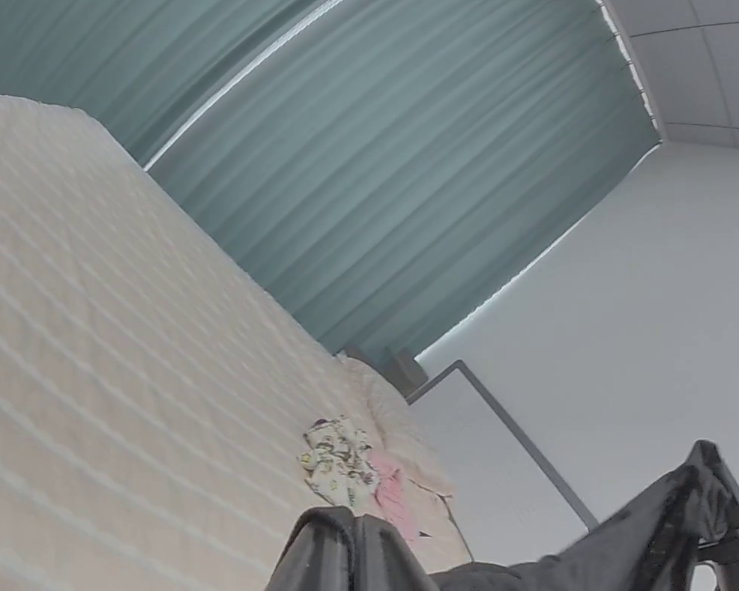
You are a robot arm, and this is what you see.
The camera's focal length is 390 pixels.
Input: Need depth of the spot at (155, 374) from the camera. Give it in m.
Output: 0.61 metres
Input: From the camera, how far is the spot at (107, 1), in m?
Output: 1.33 metres
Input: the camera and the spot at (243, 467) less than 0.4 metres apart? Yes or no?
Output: no
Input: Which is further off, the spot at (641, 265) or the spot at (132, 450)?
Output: the spot at (641, 265)
